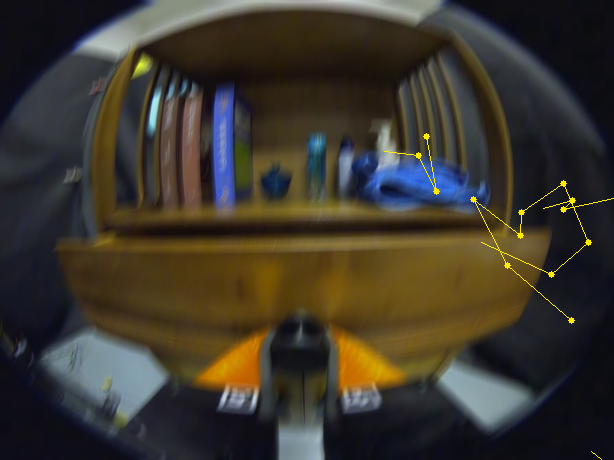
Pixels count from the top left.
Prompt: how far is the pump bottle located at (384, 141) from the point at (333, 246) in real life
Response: Approximately 0.415 m

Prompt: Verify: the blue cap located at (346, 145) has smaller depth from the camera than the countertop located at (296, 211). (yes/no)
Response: No

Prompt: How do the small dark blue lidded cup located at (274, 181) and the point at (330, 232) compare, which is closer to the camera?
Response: The point at (330, 232)

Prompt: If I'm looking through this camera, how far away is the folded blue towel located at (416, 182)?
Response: Approximately 0.246 m

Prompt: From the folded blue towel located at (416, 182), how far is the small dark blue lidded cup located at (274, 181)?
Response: Approximately 0.276 m

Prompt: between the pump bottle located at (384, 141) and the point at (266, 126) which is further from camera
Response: The point at (266, 126)

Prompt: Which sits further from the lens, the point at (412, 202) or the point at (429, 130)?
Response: The point at (429, 130)

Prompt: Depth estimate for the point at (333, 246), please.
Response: Approximately 0.125 m

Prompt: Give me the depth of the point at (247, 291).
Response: Approximately 0.129 m

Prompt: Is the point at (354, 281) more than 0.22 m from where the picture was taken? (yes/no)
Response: No

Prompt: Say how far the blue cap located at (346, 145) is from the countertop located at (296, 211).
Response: Approximately 0.299 m

